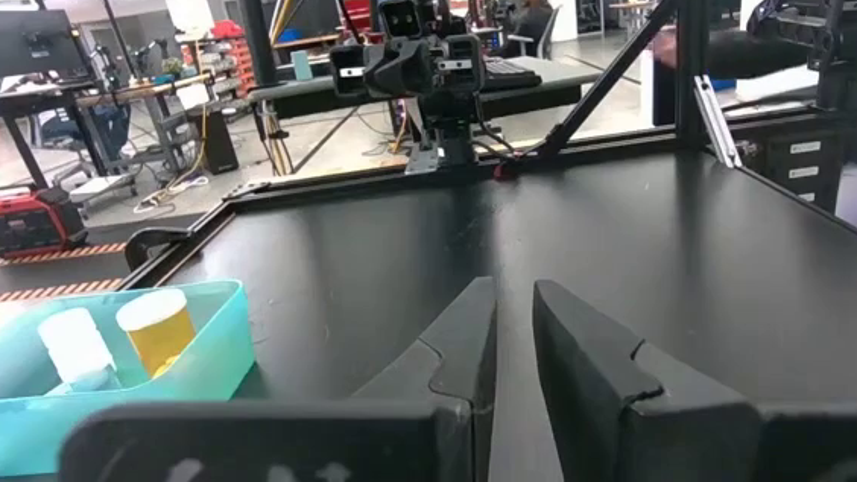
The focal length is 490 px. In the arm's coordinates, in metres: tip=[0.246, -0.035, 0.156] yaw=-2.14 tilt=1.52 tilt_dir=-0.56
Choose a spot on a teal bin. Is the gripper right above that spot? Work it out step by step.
Teal bin: pixel (208, 353)
Where the gripper would land: below the picture
Gap right in the picture ≈ -0.215 m
Gap up in the picture ≈ 0.180 m
Picture right, in the arm's axes = (cos(yaw), sin(yaw)) = (cos(-2.14), sin(-2.14)) = (-0.539, -0.842)
Picture up, in the arm's axes = (-sin(yaw), cos(yaw)) = (0.842, -0.539)
Move = gap right × picture right + gap up × picture up = -0.215 × (-0.539, -0.842) + 0.180 × (0.842, -0.539) = (0.267, 0.084) m
Goal = tip + move = (0.246, -0.035) + (0.267, 0.084) = (0.513, 0.049) m
Distance to move = √(0.267² + 0.084²) = 0.280 m
Lined up (within 0.02 m)? 0.280 ≥ 0.02, so no
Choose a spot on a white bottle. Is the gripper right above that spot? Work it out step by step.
White bottle: pixel (75, 344)
Where the gripper would land: below the picture
Gap right in the picture ≈ -0.338 m
Gap up in the picture ≈ 0.209 m
Picture right, in the arm's axes = (cos(yaw), sin(yaw)) = (cos(-2.14), sin(-2.14)) = (-0.539, -0.842)
Picture up, in the arm's axes = (-sin(yaw), cos(yaw)) = (0.842, -0.539)
Move = gap right × picture right + gap up × picture up = -0.338 × (-0.539, -0.842) + 0.209 × (0.842, -0.539) = (0.358, 0.172) m
Goal = tip + move = (0.246, -0.035) + (0.358, 0.172) = (0.604, 0.137) m
Distance to move = √(0.358² + 0.172²) = 0.397 m
Lined up (within 0.02 m)? 0.397 ≥ 0.02, so no
